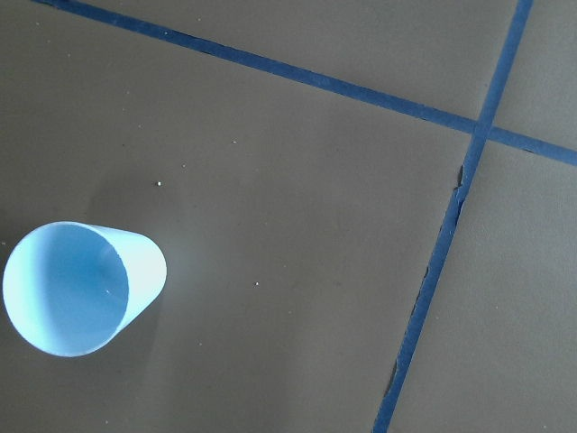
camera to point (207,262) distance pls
31.7 cm
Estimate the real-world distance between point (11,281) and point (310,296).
19.2 cm
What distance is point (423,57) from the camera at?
30.4 cm
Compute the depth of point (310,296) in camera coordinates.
31.1 cm
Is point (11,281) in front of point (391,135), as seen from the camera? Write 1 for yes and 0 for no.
1
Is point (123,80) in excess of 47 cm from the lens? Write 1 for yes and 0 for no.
0
